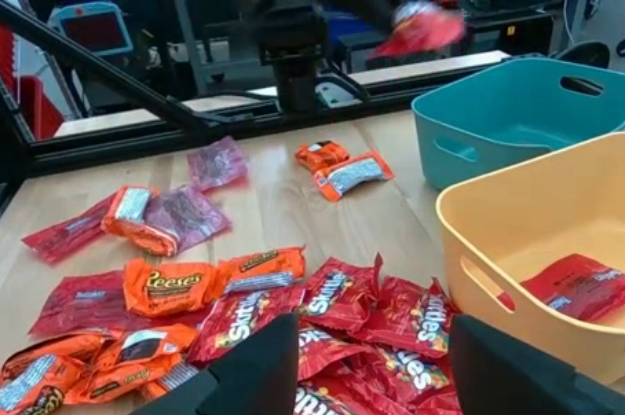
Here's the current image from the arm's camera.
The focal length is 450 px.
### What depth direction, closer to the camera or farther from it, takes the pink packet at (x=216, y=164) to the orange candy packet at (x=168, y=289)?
closer

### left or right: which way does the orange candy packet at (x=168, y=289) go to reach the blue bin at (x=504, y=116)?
right

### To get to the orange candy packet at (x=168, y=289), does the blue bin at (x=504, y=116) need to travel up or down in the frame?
down

